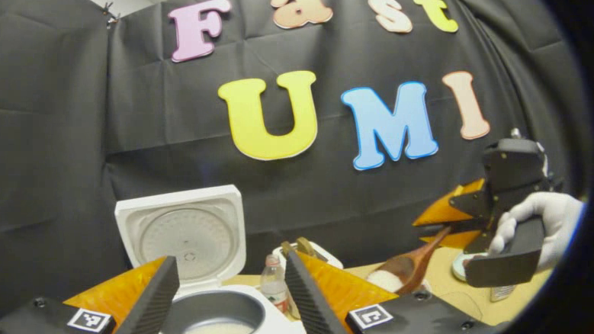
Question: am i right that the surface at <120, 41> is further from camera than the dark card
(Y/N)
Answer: The camera can't see the dark card from here.

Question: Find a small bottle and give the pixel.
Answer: <274, 282>

